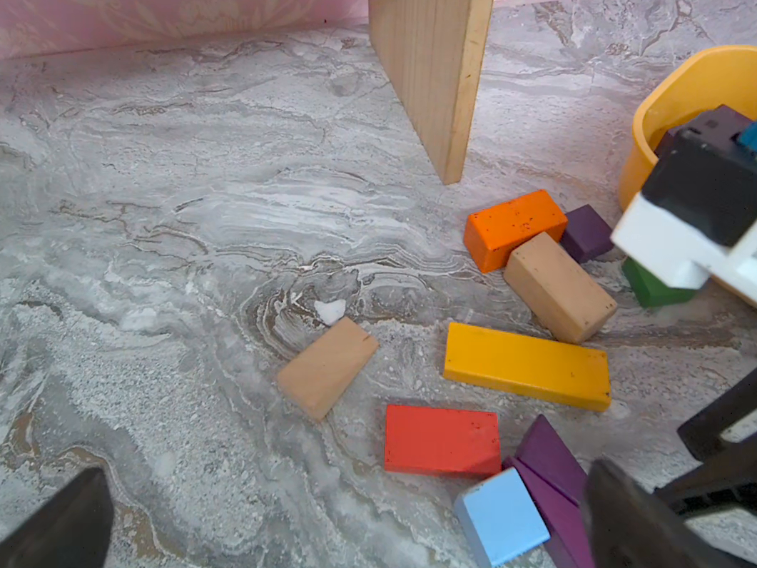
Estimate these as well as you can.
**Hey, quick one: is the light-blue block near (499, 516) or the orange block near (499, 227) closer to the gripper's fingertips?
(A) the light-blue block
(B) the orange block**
A

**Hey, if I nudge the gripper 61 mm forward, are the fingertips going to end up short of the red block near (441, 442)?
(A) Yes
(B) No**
A

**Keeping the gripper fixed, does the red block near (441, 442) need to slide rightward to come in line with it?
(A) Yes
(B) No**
B

